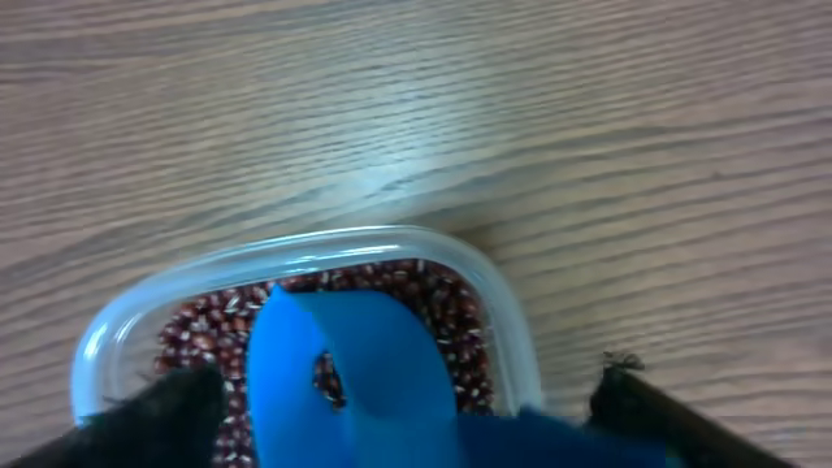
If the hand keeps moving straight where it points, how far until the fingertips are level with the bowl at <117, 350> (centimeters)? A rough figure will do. 5 cm.
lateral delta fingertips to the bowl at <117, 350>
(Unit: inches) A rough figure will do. 4 in left.
